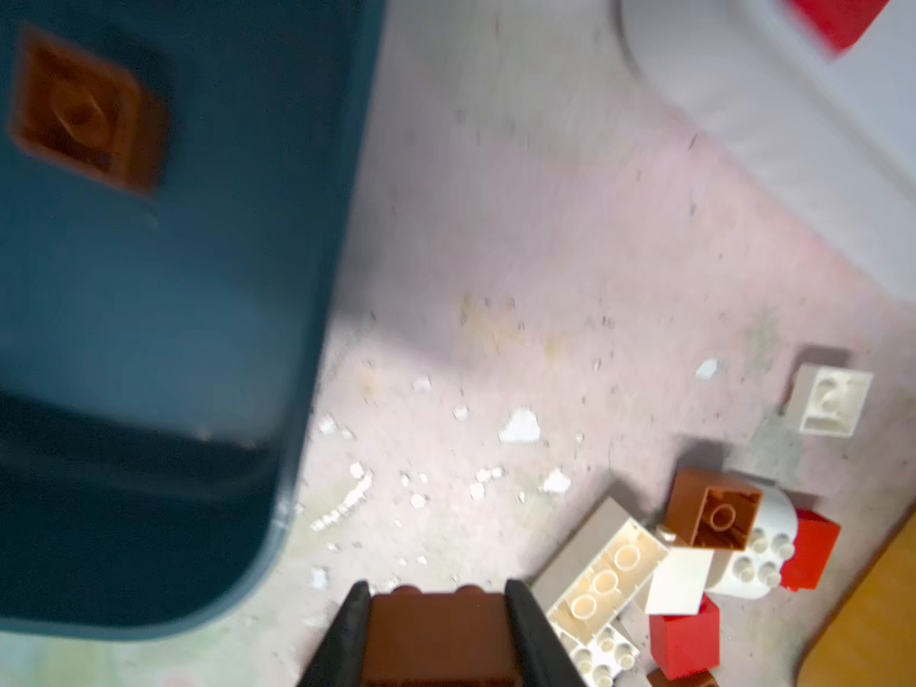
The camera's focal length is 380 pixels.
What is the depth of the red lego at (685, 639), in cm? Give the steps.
True size ≈ 3.9 cm
Endpoints: (651, 651), (719, 628)
Size in pixels = √((719 − 651)² + (651 − 628)²) = 72 px
Depth = focal length × true size / size in pixels = 380 × 3.9 / 72 = 20.6 cm
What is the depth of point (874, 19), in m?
0.138
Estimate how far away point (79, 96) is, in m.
0.127
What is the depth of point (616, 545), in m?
0.191
